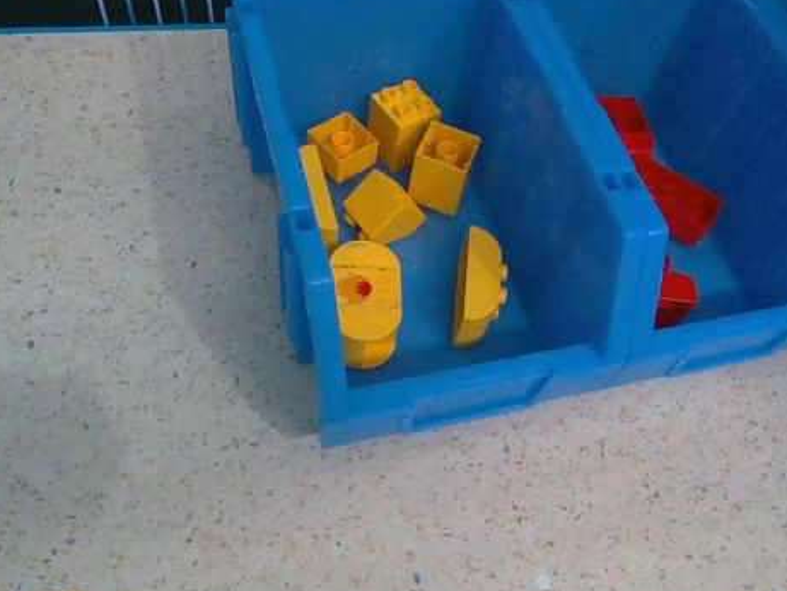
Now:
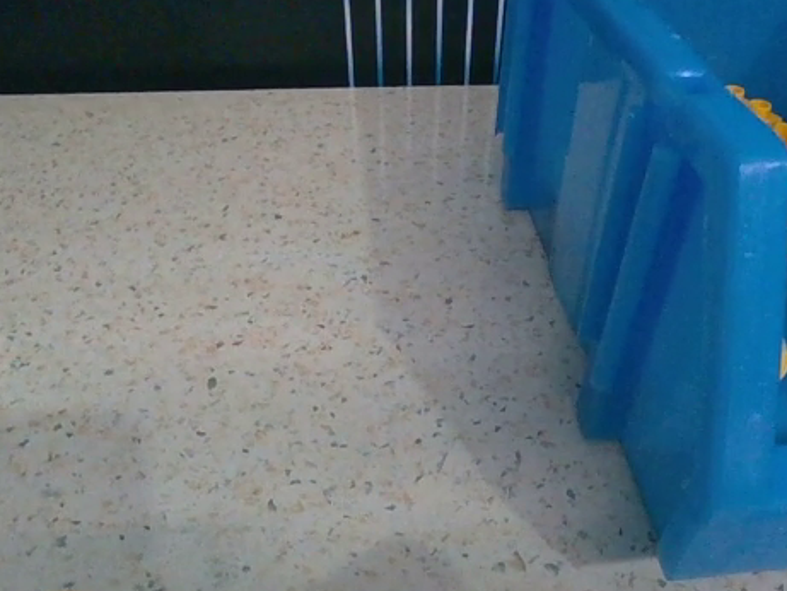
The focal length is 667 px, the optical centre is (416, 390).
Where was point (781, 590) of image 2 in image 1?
[375, 444]
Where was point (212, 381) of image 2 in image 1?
[31, 343]
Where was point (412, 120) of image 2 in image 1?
[162, 74]
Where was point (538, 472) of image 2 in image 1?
[249, 388]
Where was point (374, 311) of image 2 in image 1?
[141, 277]
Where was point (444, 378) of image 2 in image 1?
[191, 327]
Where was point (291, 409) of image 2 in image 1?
[89, 359]
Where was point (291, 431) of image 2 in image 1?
[91, 375]
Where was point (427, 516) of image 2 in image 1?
[182, 423]
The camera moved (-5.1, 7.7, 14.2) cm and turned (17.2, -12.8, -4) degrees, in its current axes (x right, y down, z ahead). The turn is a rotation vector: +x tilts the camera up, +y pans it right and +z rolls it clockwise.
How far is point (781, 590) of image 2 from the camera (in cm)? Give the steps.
Same point in image 1: (375, 444)
Lens distortion: small
With the camera's turn undone = (375, 444) rotated by (-17.2, 12.8, 4) degrees = (517, 662)
Disparity in x = 517 - 781 = -264 px
Pixels from centre = 517 - 416 = 101 px
Depth = (focal length · move right - pixels from centre · move ahead) / disparity = (667 · (-5.1) - 101 · 14.2) / (-264) = (-3401.7 - 1434.2) / (-264) = -4835.9 / (-264) = 18.3 cm
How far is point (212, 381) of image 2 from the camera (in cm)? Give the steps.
Same point in image 1: (31, 343)
Lens distortion: small
With the camera's turn undone = (31, 343) rotated by (-17.2, 12.8, 4) degrees = (202, 521)
Disparity in y = 521 - 381 = 140 px
Pixels from centre = 521 - 390 = 131 px
Depth = (focal length · move down - pixels from centre · move ahead) / disparity = (667 · 7.7 - 131 · 14.2) / 140 = (5135.9 - 1860.2) / 140 = 3275.7 / 140 = 23.4 cm
